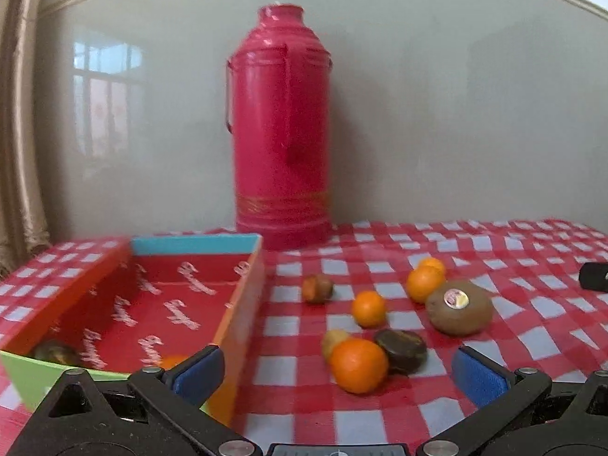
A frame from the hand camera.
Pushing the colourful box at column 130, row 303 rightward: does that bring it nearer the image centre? yes
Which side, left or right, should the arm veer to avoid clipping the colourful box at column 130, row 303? right
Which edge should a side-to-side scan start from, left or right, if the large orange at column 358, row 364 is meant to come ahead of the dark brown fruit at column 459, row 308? left
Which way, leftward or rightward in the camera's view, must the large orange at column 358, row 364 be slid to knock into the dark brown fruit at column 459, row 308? rightward
